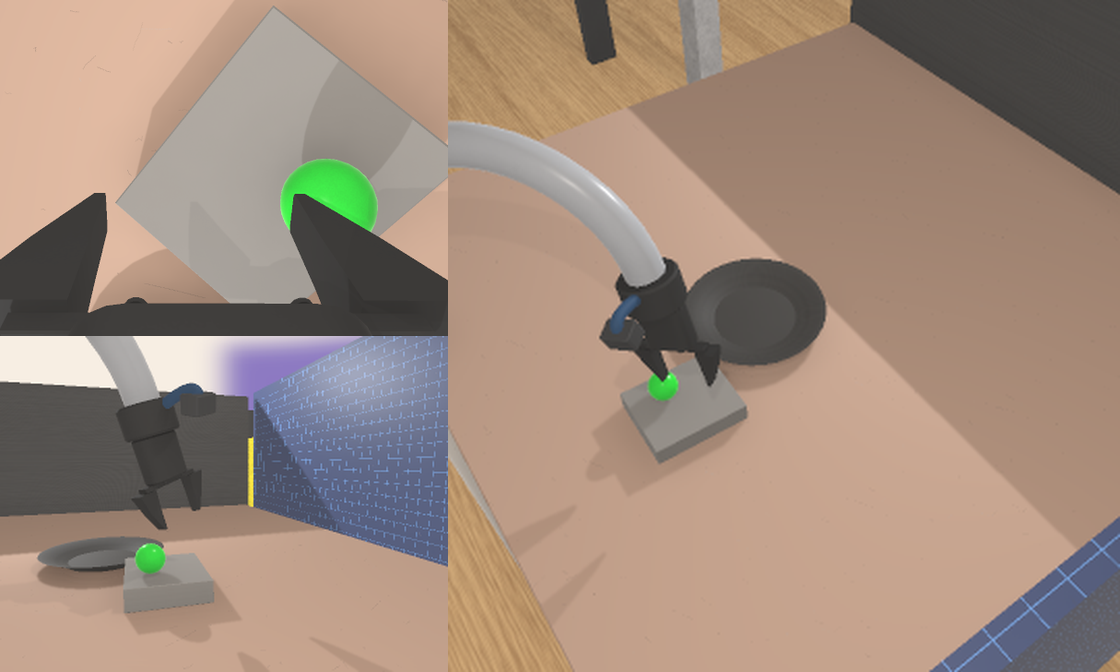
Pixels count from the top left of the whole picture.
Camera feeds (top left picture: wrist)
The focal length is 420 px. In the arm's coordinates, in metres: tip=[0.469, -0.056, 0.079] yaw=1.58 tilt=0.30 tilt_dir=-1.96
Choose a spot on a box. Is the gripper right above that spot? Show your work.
Box: at (259, 146)
Where the gripper would land: (227, 158)
Offset right in the image ≈ 0.016 m
Offset up in the image ≈ 0.008 m
Image right, in the arm's axes = (cos(yaw), sin(yaw)) = (cos(1.58), sin(1.58)) = (-0.009, 1.000)
Image up, in the arm's axes = (-sin(yaw), cos(yaw)) = (-1.000, -0.009)
Move = offset right × image right + offset up × image up = 0.016 × (-0.009, 1.000) + 0.008 × (-1.000, -0.009) = (-0.008, 0.016) m
Goal = tip + move = (0.469, -0.056) + (-0.008, 0.016) = (0.461, -0.040) m
Length of the move = √((-0.008)² + 0.016²) = 0.018 m
Lined up (within 0.02 m)? 0.018 < 0.02, so yes
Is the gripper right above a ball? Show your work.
Ball: at (333, 190)
Where the gripper would land: (227, 158)
Offset right in the image ≈ 0.047 m
Offset up in the image ≈ 0.002 m
Image right, in the arm's axes = (cos(yaw), sin(yaw)) = (cos(1.58), sin(1.58)) = (-0.009, 1.000)
Image up, in the arm's axes = (-sin(yaw), cos(yaw)) = (-1.000, -0.009)
Move = offset right × image right + offset up × image up = 0.047 × (-0.009, 1.000) + 0.002 × (-1.000, -0.009) = (-0.002, 0.047) m
Goal = tip + move = (0.469, -0.056) + (-0.002, 0.047) = (0.467, -0.009) m
Length of the move = √((-0.002)² + 0.047²) = 0.047 m
Lined up (within 0.02 m)? 0.047 ≥ 0.02, so no
